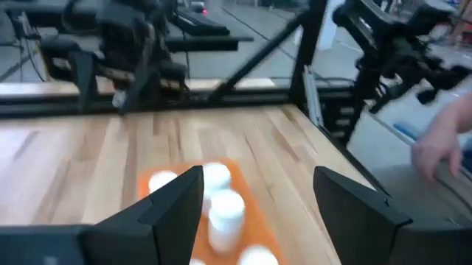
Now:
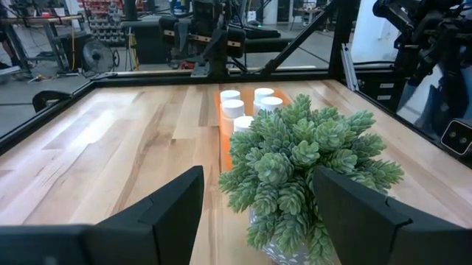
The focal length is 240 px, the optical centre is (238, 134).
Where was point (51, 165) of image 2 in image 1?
out of view
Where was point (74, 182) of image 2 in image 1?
out of view
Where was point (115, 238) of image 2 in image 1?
on the gripper
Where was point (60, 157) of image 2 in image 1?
out of view
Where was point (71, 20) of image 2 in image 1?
out of view
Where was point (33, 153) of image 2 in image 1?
out of view
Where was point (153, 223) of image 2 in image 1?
on the gripper
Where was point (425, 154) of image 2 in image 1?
out of view
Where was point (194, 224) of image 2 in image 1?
on the gripper
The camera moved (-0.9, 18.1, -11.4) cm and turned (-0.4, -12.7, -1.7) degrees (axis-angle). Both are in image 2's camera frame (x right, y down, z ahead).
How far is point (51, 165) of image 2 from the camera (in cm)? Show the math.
In image 1: out of view, so can't triangulate
Estimated depth ≈ 30.7 cm
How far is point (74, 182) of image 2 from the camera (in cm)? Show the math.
In image 1: out of view, so can't triangulate
Estimated depth ≈ 28.3 cm
